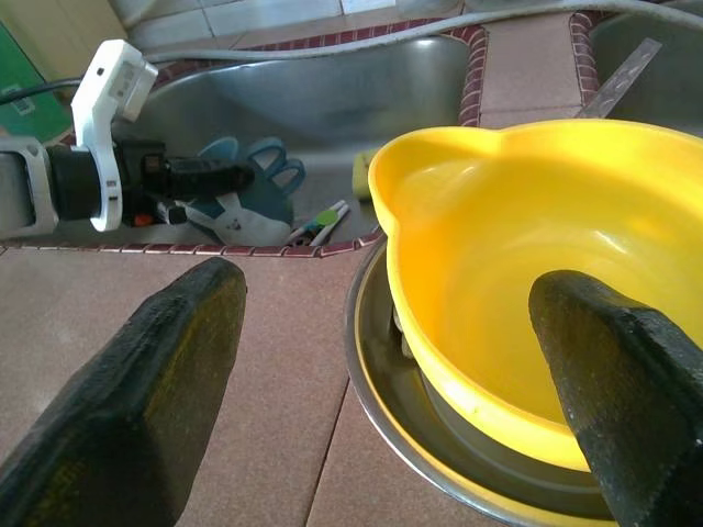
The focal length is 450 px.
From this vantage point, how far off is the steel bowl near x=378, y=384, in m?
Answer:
The estimated depth of the steel bowl near x=378, y=384 from the camera is 0.145 m.
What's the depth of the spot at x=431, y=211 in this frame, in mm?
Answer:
The spot at x=431, y=211 has a depth from the camera of 166 mm.
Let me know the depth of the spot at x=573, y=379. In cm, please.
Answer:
The camera sees the spot at x=573, y=379 at a depth of 8.4 cm.
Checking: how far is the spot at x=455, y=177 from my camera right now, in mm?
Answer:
The spot at x=455, y=177 is at a depth of 171 mm.
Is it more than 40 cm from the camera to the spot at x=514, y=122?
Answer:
no
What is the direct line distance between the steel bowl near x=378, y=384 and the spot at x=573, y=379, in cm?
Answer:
The straight-line distance between the steel bowl near x=378, y=384 and the spot at x=573, y=379 is 7.3 cm.
